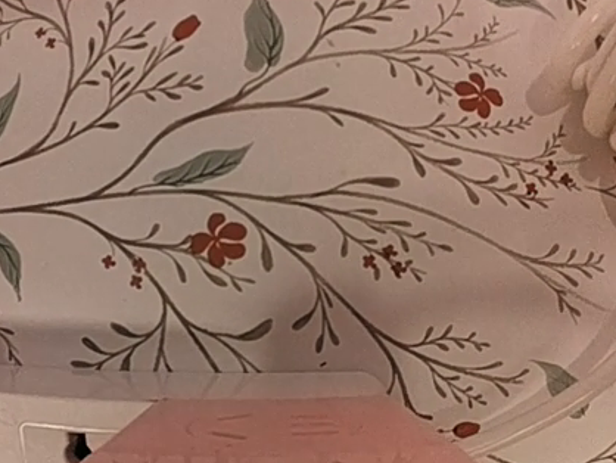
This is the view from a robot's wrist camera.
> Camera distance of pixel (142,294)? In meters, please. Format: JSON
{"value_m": 0.140}
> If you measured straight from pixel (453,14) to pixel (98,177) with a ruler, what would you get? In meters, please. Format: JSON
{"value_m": 0.120}
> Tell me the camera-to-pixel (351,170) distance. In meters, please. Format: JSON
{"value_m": 0.142}
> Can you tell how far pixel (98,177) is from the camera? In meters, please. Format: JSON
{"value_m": 0.141}
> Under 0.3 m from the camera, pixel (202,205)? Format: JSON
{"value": true}
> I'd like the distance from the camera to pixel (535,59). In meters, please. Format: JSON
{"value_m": 0.145}
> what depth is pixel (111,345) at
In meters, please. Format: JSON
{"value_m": 0.139}
